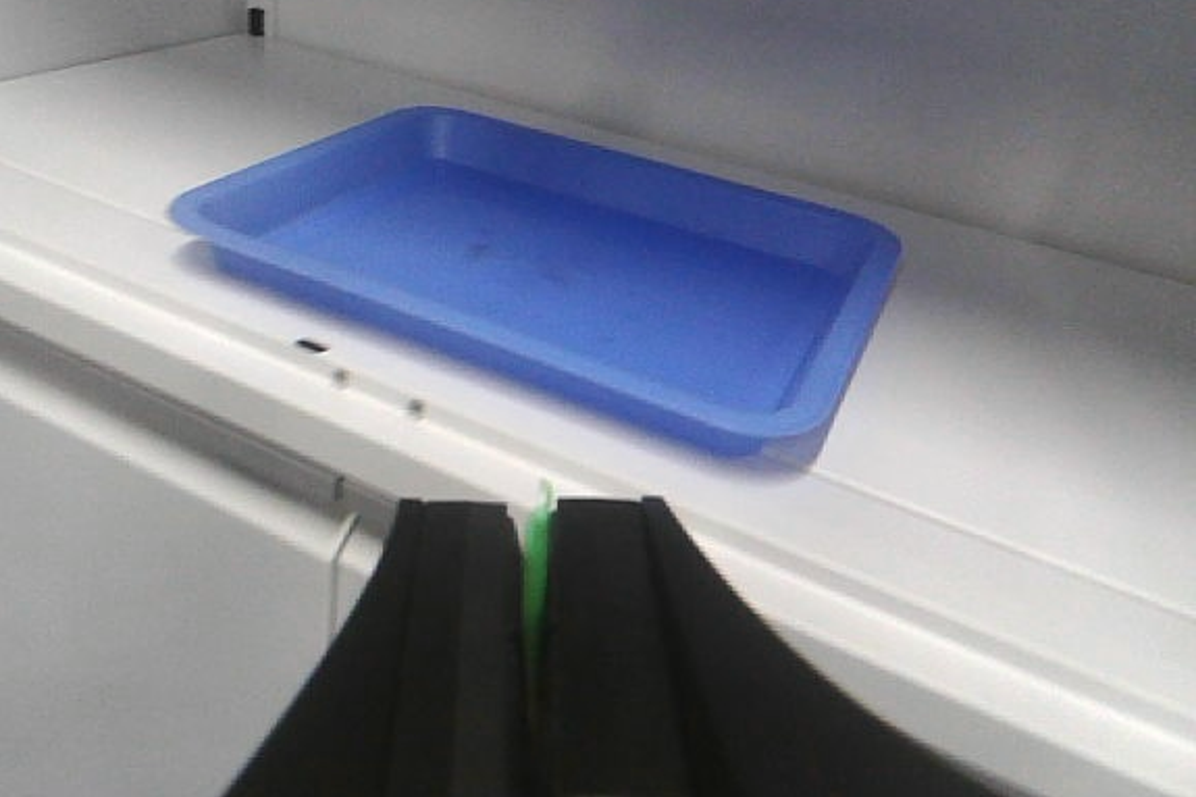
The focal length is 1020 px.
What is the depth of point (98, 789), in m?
0.622
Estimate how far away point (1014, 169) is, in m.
0.677
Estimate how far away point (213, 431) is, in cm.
46.0
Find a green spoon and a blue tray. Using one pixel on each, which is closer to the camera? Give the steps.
Green spoon: at (539, 567), depth ~ 10.3 cm
Blue tray: at (552, 261), depth ~ 56.0 cm
Depths: 10.3 < 56.0
Closer to the camera: green spoon
